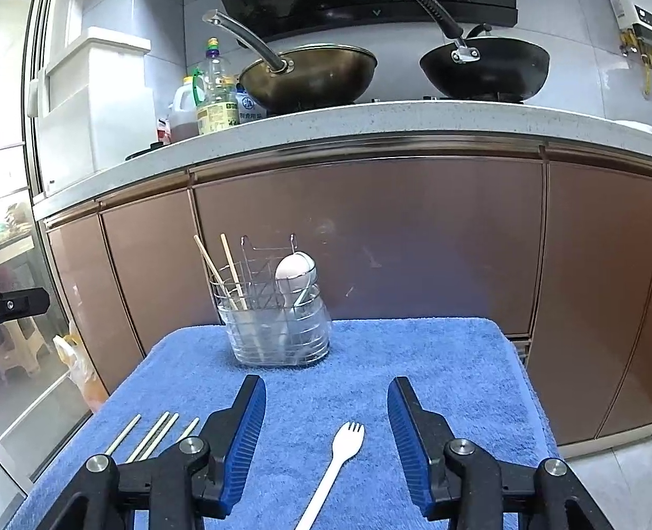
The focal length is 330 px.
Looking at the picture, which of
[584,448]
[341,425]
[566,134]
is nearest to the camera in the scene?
[341,425]

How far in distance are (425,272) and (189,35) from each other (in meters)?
1.187

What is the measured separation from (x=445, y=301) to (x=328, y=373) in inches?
8.84

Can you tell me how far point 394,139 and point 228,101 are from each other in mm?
476

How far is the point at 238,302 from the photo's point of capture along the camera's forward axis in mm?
423

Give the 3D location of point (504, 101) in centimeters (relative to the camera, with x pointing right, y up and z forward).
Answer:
(39.7, 37.9, 58.9)

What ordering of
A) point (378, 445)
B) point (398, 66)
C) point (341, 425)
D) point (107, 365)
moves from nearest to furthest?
point (378, 445)
point (341, 425)
point (107, 365)
point (398, 66)

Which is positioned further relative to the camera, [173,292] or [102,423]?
[173,292]

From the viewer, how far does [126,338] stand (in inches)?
26.45

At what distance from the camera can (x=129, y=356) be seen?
692 millimetres

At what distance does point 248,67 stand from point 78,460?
0.751 meters

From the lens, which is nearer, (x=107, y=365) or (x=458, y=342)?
(x=458, y=342)

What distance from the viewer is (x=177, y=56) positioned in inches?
35.59

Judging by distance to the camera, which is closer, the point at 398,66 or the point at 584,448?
the point at 584,448

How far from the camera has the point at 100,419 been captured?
13.43 inches

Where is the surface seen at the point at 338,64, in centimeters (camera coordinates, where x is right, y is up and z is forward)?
(2.6, 41.9, 58.7)

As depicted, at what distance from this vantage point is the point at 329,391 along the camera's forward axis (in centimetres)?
37.4

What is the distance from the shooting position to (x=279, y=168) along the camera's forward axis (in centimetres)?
47.6

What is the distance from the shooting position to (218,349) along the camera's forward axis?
1.649 feet

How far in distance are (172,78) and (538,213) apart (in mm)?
1114

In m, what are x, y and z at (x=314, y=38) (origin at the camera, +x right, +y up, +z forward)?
(-0.037, 0.740, 0.875)

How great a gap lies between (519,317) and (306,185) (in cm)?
41.0

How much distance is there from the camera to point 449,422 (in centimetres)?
29.6
